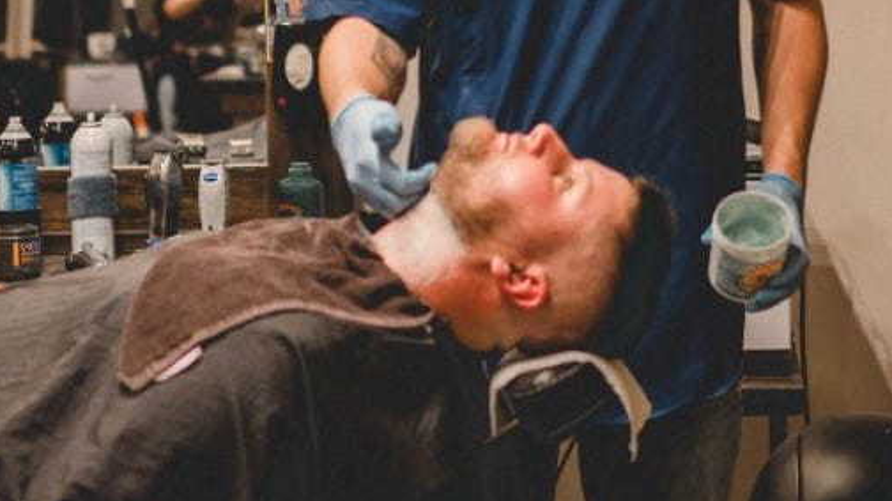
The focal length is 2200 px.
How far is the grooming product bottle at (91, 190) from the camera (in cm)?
323.2
